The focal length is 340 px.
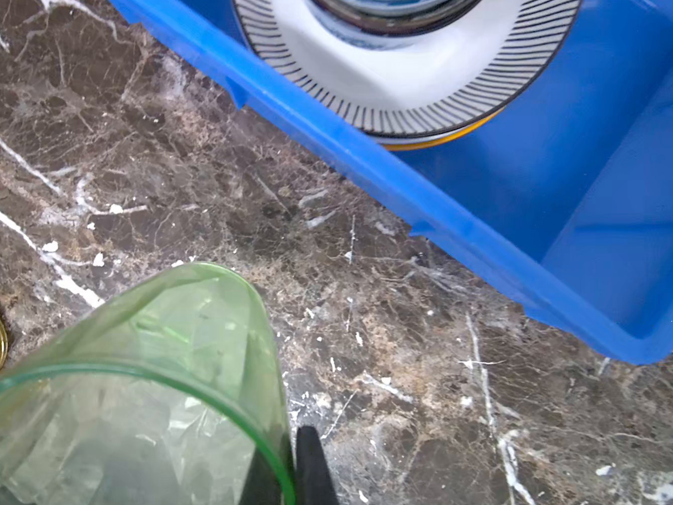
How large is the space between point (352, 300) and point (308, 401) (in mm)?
80

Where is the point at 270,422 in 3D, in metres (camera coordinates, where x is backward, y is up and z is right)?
(-0.083, -0.040, -0.017)

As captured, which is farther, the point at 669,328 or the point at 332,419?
the point at 332,419

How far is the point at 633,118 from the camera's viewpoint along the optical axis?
0.276 m

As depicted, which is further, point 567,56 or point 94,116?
point 567,56

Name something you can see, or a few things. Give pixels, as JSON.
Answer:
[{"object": "green tumbler", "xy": [120, 426]}]

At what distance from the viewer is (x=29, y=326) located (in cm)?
23.1

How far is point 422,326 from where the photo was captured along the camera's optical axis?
0.267m

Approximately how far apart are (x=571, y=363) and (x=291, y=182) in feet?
0.803

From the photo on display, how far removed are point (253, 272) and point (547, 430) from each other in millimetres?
248

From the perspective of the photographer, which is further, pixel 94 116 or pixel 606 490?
pixel 606 490

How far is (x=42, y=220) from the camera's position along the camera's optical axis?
0.231m

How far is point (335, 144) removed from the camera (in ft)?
0.523

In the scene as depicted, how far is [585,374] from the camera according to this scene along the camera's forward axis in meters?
0.282

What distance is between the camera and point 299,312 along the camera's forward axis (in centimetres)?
25.7

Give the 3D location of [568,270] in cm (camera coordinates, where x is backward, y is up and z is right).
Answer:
(-24.6, -1.1, 14.8)

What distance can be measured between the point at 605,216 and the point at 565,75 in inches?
3.96

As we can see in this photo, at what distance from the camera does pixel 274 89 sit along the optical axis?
154mm
